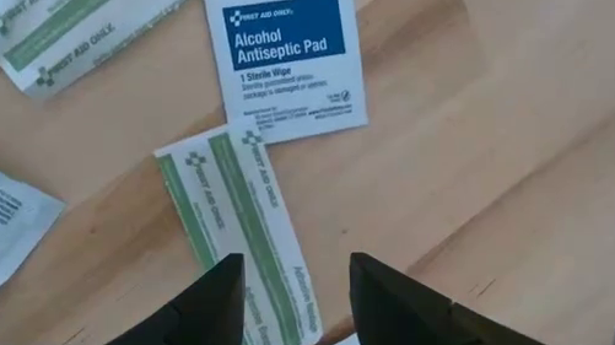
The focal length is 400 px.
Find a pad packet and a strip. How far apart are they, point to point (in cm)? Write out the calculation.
Pad packet: pixel (285, 57), depth ≈ 13.3 cm
Strip: pixel (242, 231), depth ≈ 13.9 cm
Offset across the image ≈ 6.0 cm
Depth offset = 13.9 − 13.3 = 0.6 cm
Distance = √(offset across the image² + depth offset²) = √(6.0² + 0.6²) = 6.0 cm
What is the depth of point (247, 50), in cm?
13.0
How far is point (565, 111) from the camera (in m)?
0.16
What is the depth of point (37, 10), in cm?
11.5
